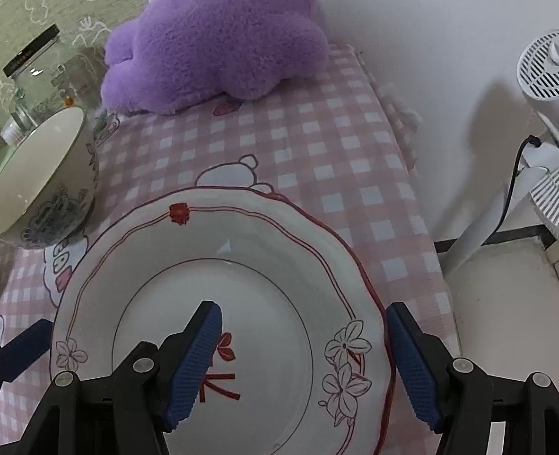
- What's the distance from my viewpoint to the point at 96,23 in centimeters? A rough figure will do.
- It's 23 centimeters away.
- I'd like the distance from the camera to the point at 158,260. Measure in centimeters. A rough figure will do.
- 15 centimeters, roughly.
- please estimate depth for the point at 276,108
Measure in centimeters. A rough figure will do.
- Approximately 23 centimeters.
